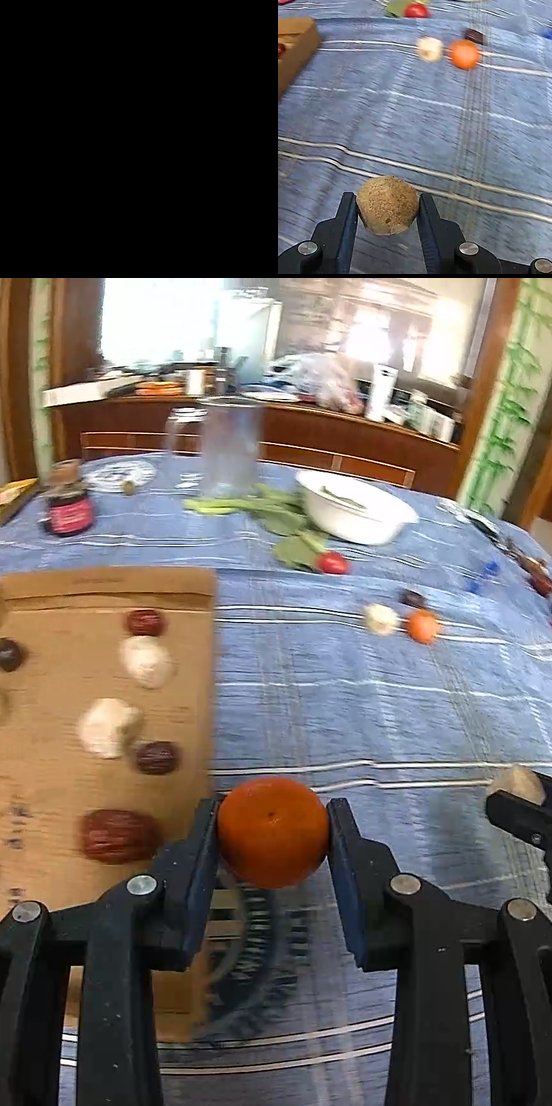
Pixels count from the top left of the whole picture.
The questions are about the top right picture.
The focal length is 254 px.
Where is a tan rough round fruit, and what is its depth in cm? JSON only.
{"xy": [387, 209], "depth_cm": 10.5}
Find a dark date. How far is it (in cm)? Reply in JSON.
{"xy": [474, 36], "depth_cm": 26.9}
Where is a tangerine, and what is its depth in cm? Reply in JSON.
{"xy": [465, 54], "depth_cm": 23.9}
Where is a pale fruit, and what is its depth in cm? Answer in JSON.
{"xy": [429, 49], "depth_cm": 25.8}
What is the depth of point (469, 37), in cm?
27.1
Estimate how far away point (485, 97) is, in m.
0.225
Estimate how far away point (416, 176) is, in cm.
18.7
